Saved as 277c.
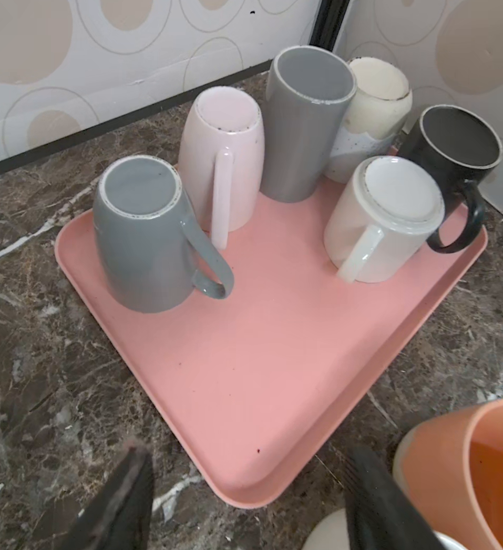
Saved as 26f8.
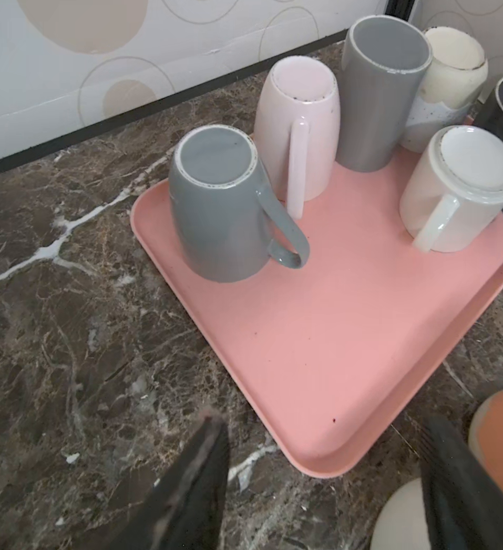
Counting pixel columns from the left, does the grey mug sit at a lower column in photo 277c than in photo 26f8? yes
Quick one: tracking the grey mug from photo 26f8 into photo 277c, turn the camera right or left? left
